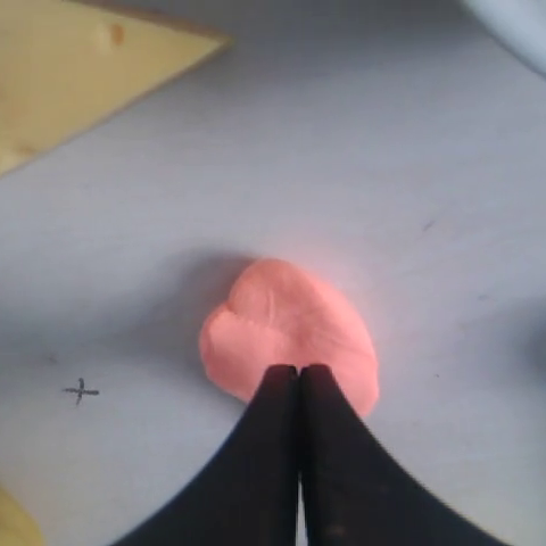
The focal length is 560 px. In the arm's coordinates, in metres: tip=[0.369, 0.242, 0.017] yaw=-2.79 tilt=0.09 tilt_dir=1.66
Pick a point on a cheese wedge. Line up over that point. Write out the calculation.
Cheese wedge: at (29, 73)
Going straight down, the gripper lands at: (301, 354)
Error right in the picture ~ -0.051 m
Error up in the picture ~ 0.067 m
Picture right, in the arm's axes = (cos(yaw), sin(yaw)) = (cos(-2.79), sin(-2.79)) = (-0.939, -0.344)
Picture up, in the arm's axes = (-sin(yaw), cos(yaw)) = (0.344, -0.939)
Move = error right * picture right + error up * picture up = -0.051 * (-0.939, -0.344) + 0.067 * (0.344, -0.939) = (0.071, -0.045) m
Target = tip + move = (0.369, 0.242) + (0.071, -0.045) = (0.440, 0.197) m
Distance to move = sqrt(0.071**2 + (-0.045)**2) = 0.084 m
Lined up before moving (within 0.02 m)? 0.084 >= 0.02, so no
